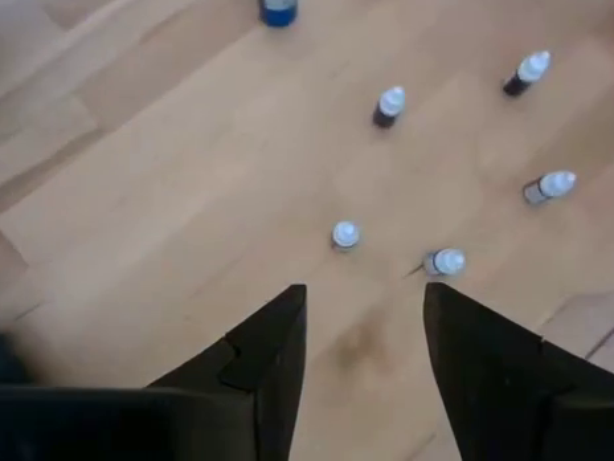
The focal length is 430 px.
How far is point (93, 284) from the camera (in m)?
0.31
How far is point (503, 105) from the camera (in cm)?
35.7
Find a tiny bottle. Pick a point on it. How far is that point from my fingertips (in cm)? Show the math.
Where the fingertips would meet: pixel (353, 302), depth ~ 11.0 cm
Tiny bottle: pixel (535, 65), depth ~ 32.2 cm
Forward = object depth - fingertip depth = 32.2 - 11.0 = 21.2 cm
Right of the fingertips ~ 15.8 cm
Down from the fingertips ~ -14.2 cm
Total distance = sqrt(forward**2 + right**2 + down**2) = sqrt(21.2**2 + 15.8**2 + (-14.2)**2) = 30.0 cm
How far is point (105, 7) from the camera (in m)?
0.35
